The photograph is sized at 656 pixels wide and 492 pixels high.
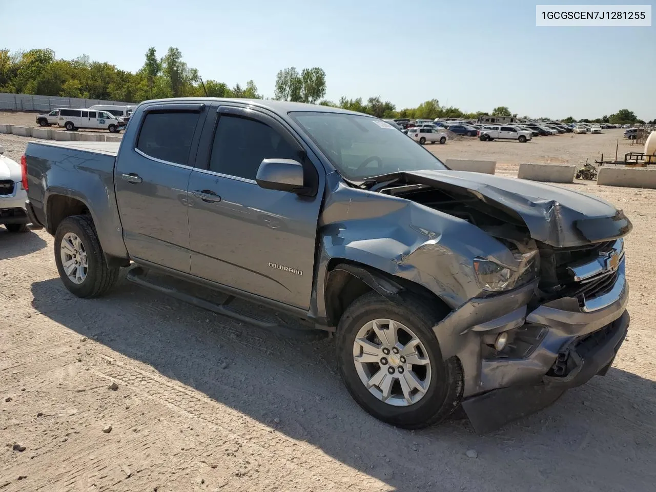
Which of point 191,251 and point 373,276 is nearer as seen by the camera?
point 373,276

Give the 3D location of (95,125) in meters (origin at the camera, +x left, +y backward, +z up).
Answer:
(17.56, -38.88, 9.06)

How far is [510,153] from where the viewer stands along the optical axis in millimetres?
35688

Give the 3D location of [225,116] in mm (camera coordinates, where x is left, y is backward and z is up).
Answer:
(806, -4066, 1024)

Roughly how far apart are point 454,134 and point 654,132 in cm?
3147

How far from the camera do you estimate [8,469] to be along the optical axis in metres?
2.73

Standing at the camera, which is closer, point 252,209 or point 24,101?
point 252,209

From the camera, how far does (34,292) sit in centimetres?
536

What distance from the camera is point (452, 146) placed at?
43.5m

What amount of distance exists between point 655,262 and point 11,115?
63668 millimetres

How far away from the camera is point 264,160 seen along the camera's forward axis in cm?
355

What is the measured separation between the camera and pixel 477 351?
282 centimetres

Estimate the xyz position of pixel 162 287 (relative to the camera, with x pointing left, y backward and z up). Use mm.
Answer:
(1438, -4488, -359)

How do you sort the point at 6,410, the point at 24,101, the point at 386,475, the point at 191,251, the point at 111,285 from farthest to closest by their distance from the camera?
the point at 24,101, the point at 111,285, the point at 191,251, the point at 6,410, the point at 386,475

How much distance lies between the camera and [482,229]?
2.95 metres

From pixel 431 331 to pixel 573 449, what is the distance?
1.11 m

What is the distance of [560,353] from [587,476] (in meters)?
0.65

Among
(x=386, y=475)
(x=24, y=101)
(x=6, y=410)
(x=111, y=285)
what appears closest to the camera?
(x=386, y=475)

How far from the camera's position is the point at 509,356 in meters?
2.85

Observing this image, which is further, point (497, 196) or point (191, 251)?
point (191, 251)

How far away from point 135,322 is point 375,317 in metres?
2.55

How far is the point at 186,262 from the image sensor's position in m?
4.23

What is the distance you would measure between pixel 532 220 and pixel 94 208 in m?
3.87
